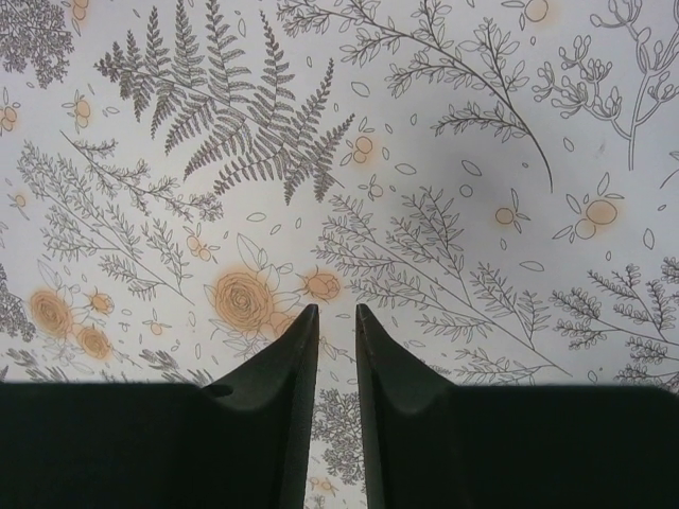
From the camera's viewpoint, the farther of the spot at pixel <34, 123> and the spot at pixel <413, 85> is the spot at pixel <34, 123>.
Measured from the camera, the spot at pixel <435, 209> is 21.3 centimetres away.
The camera is separated from the spot at pixel <624, 116> by 17.8 centimetres.
